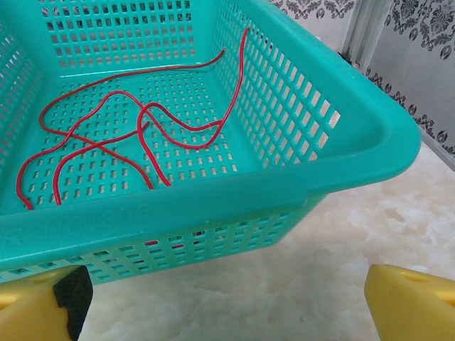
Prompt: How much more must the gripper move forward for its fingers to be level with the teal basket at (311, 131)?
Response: about 9.7 cm

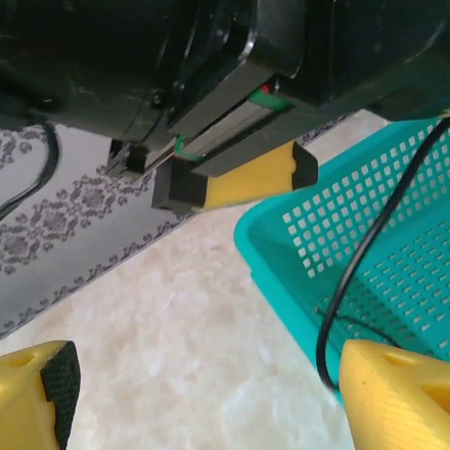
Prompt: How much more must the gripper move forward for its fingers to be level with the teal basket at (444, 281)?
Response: about 21.6 cm

